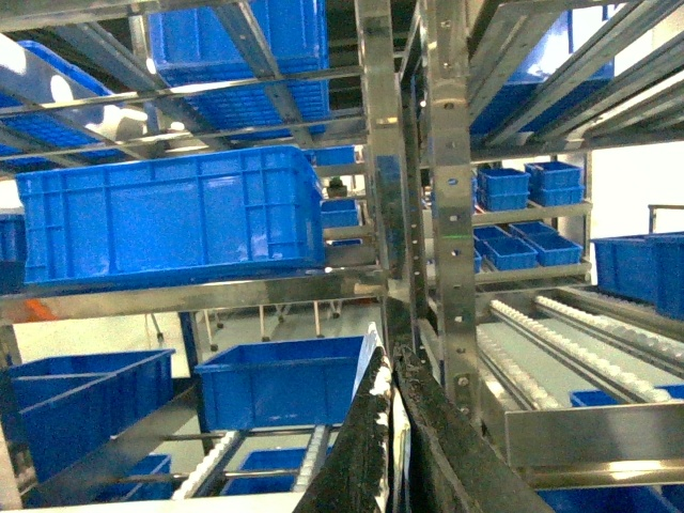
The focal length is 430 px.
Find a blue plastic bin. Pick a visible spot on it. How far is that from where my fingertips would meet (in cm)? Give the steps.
Where the fingertips would meet: at (388, 362), depth ≈ 10.0 cm
Blue plastic bin: at (229, 213), depth ≈ 61.2 cm
Forward = object depth - fingertip depth = 61.2 - 10.0 = 51.2 cm
Right of the fingertips ≈ -18.2 cm
Down from the fingertips ≈ -9.7 cm
Total distance = sqrt(forward^2 + right^2 + down^2) = sqrt(51.2^2 + (-18.2)^2 + (-9.7)^2) = 55.2 cm
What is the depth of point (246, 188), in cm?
61.0
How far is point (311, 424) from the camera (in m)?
1.130
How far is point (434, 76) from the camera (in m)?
0.547
